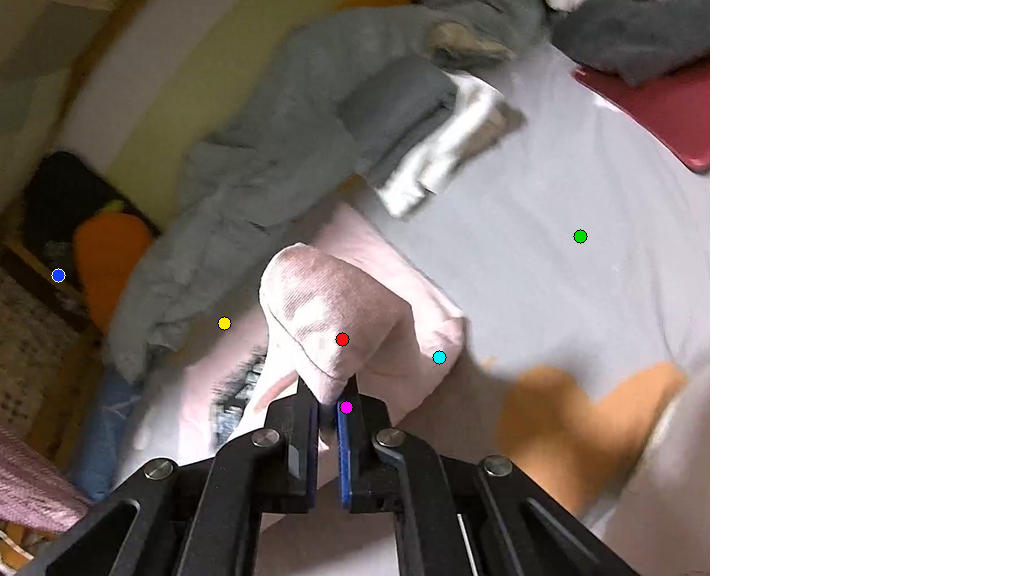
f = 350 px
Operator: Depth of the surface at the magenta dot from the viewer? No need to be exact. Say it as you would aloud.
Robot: nine centimetres
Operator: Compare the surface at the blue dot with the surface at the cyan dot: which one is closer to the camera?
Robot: the surface at the cyan dot
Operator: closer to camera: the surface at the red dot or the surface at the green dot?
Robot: the surface at the red dot
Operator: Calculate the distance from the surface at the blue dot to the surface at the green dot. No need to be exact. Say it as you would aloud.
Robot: one hundred sixty-nine centimetres
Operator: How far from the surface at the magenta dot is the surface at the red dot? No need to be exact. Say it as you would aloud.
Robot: two centimetres
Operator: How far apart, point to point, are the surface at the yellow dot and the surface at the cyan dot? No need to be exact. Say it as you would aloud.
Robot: fifty-four centimetres
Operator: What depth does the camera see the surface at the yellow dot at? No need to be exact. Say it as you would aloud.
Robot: sixty-eight centimetres
